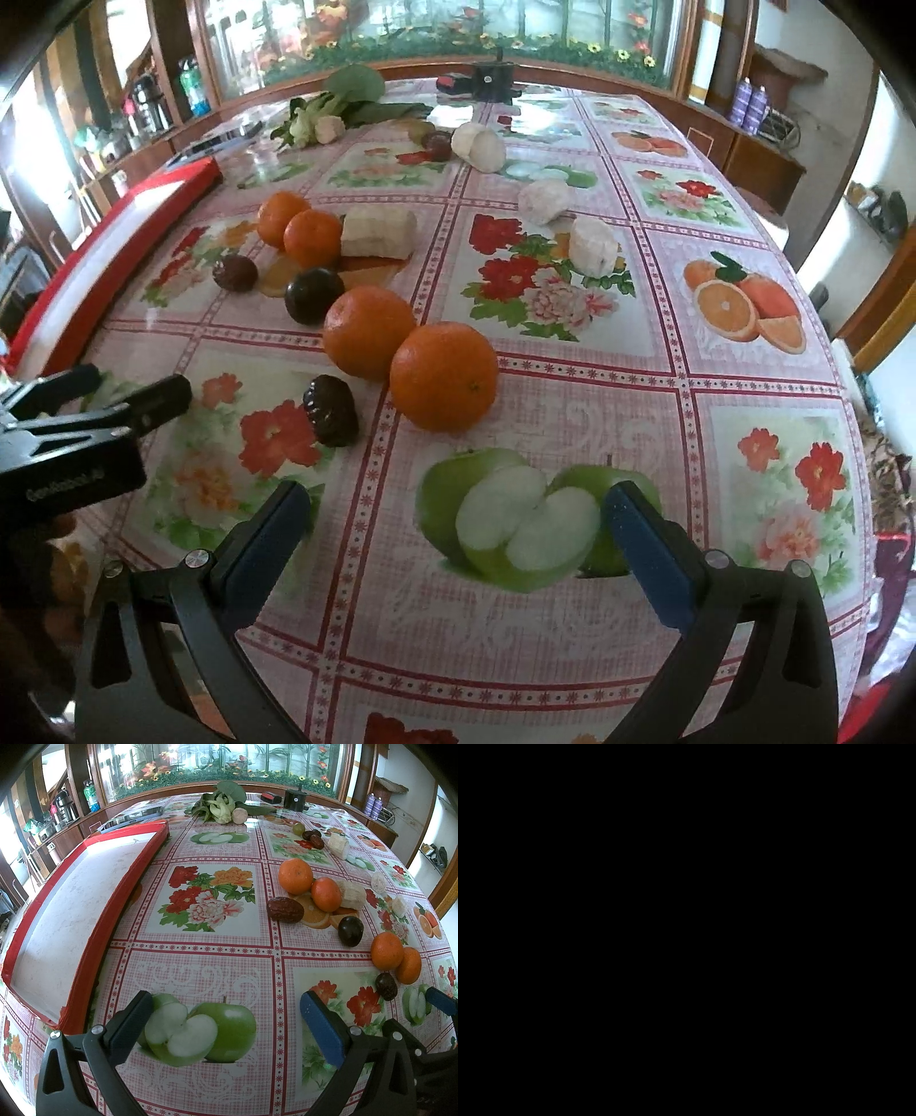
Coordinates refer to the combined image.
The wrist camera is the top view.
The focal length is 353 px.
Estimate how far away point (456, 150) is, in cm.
22.5
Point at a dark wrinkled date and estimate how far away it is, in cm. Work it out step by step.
Position in the image: (332, 411)
Edge pixels: (308, 421), (355, 402)
Size in pixels = sqrt((355 - 308)**2 + (421 - 402)**2) = 51 px
Real size ~ 1.8 cm
Depth = focal length * real size / size in pixels = 353 * 1.8 / 51 = 12.5 cm
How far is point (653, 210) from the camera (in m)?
0.200
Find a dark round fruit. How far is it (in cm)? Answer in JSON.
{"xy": [314, 295], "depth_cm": 14.3}
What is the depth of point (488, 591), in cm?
9.6
